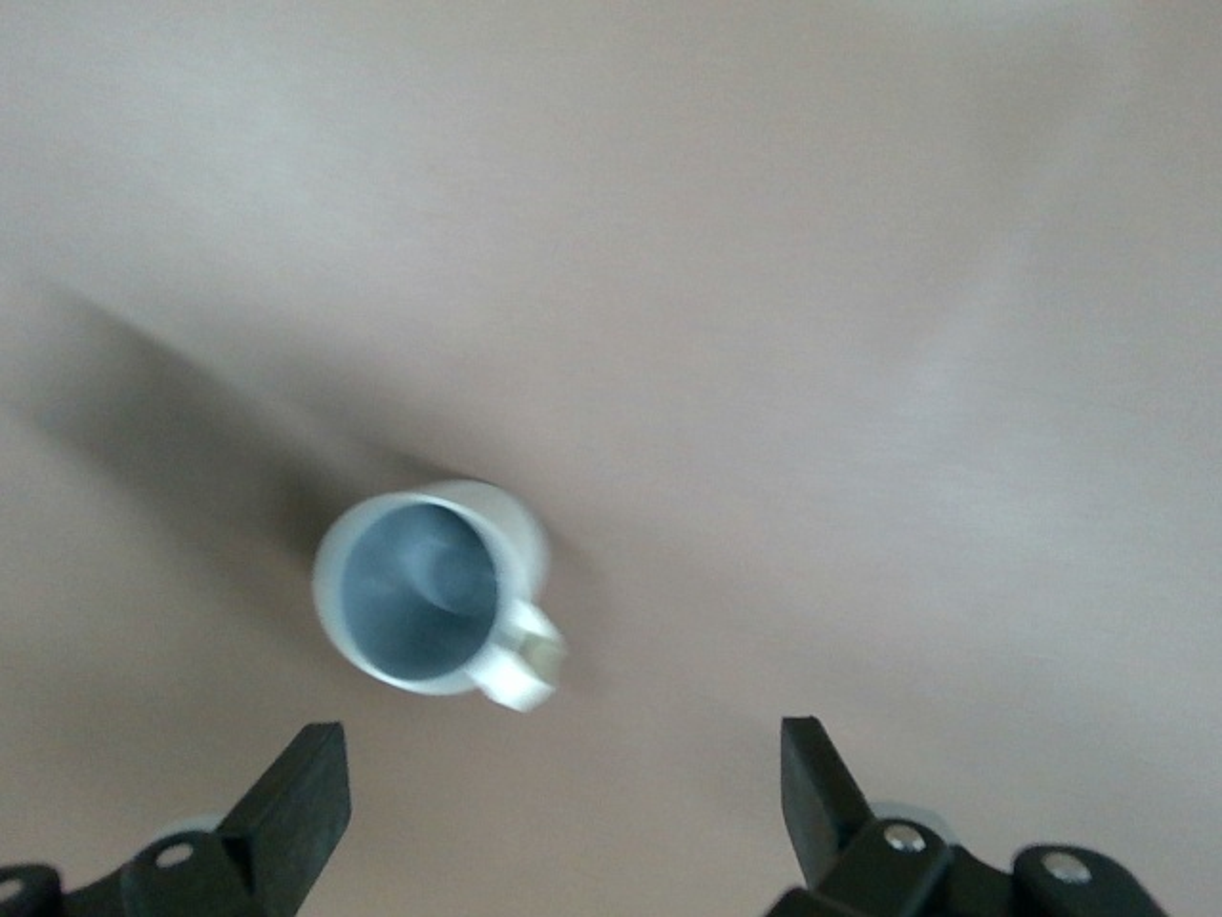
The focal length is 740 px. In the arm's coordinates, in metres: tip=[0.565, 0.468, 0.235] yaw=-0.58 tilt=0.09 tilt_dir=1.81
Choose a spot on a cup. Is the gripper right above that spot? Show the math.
Cup: at (430, 574)
Going straight down, the gripper lands at: (618, 550)
Gap right in the image: about -0.095 m
Gap up in the image: about -0.010 m
Image right, in the arm's axes = (cos(yaw), sin(yaw)) = (cos(-0.58), sin(-0.58)) = (0.836, -0.548)
Image up, in the arm's axes = (-sin(yaw), cos(yaw)) = (0.548, 0.836)
Move = gap right * image right + gap up * image up = -0.095 * (0.836, -0.548) + (-0.010) * (0.548, 0.836) = (-0.085, 0.044) m
Target = tip + move = (0.565, 0.468) + (-0.085, 0.044) = (0.480, 0.512) m
Length of the move = sqrt((-0.085)^2 + 0.044^2) = 0.096 m
Lined up (within 0.02 m)? 0.096 >= 0.02, so no
